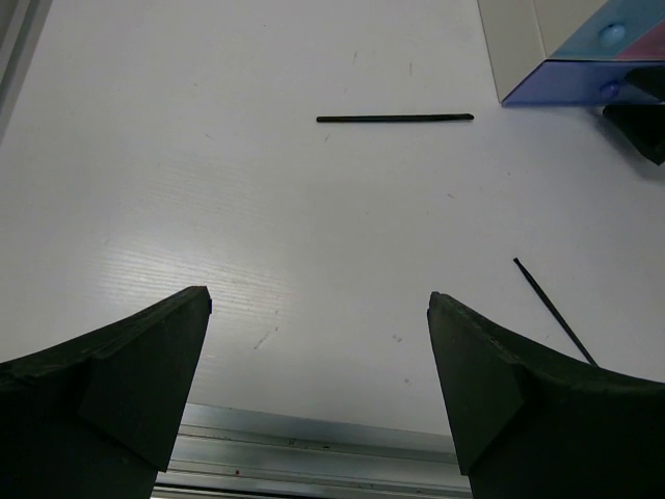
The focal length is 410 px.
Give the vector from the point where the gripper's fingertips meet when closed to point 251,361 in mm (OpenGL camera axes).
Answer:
(-66, -80, -218)

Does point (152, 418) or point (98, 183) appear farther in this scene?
point (98, 183)

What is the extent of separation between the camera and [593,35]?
0.362 meters

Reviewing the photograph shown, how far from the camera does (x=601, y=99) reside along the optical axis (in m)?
0.459

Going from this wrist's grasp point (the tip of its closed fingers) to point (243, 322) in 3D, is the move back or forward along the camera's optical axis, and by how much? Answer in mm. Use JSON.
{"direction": "forward", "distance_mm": 223}

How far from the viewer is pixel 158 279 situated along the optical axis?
0.366m

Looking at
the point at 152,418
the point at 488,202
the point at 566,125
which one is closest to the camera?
the point at 152,418

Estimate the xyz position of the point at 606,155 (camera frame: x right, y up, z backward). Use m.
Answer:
(0.324, 0.116, -0.478)

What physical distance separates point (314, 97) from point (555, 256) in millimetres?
310

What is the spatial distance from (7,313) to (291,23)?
38.9cm

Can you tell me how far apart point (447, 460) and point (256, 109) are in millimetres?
393

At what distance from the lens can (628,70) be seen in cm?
40.3

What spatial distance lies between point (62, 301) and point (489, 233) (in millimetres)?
413

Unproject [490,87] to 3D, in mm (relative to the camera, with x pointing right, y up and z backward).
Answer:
(183, 191, -468)

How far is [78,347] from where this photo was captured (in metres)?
0.088

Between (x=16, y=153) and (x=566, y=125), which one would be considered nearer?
(x=16, y=153)

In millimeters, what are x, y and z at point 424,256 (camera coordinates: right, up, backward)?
(93, -3, -414)

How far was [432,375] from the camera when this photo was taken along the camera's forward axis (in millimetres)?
393

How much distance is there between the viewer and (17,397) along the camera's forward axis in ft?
0.199

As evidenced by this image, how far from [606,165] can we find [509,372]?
0.504 m

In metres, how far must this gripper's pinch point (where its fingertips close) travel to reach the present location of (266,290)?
0.239

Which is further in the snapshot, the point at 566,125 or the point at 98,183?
the point at 566,125

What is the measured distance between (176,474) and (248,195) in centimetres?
25.7

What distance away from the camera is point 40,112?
0.374 meters

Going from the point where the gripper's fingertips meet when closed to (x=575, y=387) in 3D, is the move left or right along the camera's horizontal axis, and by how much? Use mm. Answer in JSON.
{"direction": "right", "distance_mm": 43}

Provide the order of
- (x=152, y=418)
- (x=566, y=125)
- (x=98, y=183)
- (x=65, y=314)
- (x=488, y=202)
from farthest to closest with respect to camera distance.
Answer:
(x=566, y=125)
(x=488, y=202)
(x=98, y=183)
(x=65, y=314)
(x=152, y=418)

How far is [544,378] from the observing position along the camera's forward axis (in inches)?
2.75
